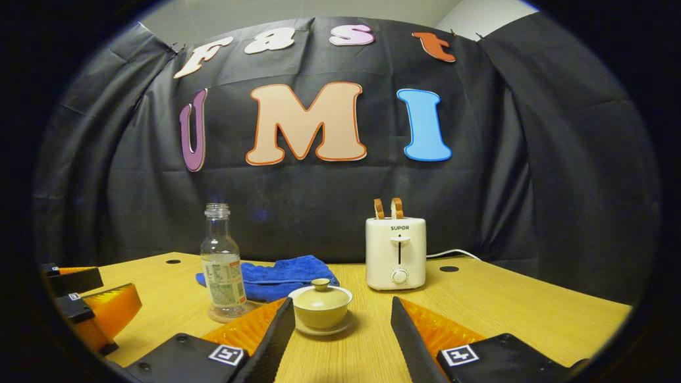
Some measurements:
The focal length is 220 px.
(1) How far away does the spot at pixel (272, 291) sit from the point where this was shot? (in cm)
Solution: roughly 34.0 cm
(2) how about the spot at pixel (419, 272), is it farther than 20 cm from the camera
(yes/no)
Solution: yes
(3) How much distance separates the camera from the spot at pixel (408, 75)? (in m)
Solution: roughly 0.658 m
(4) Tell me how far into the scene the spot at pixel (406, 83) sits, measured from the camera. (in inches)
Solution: roughly 25.7 in
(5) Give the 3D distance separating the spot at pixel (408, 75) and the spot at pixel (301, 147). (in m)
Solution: roughly 0.515 m
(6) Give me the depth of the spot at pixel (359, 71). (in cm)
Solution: roughly 65.6 cm
